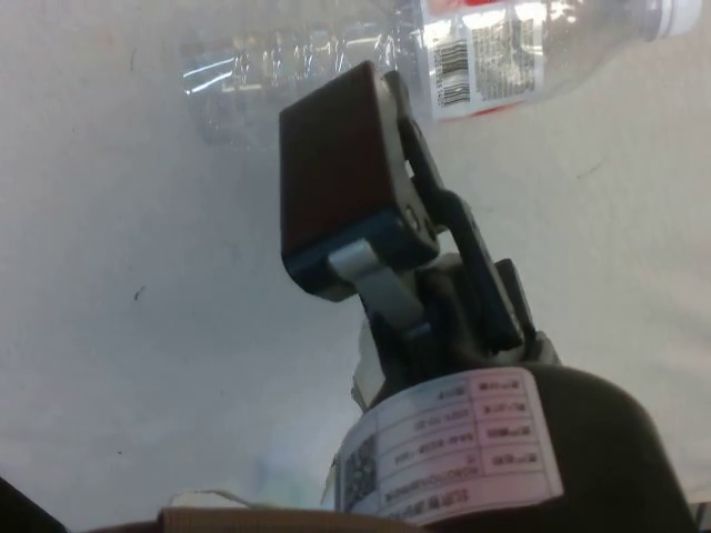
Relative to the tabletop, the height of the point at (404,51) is 6 centimeters.
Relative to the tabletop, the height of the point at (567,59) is 6 centimeters.
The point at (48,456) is 0 centimeters above the tabletop.
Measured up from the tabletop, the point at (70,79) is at 0 centimeters.
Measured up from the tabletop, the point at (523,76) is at 6 centimeters.
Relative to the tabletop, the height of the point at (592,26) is 5 centimeters.
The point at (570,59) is 6 centimeters above the tabletop.
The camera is 32 centimeters above the tabletop.
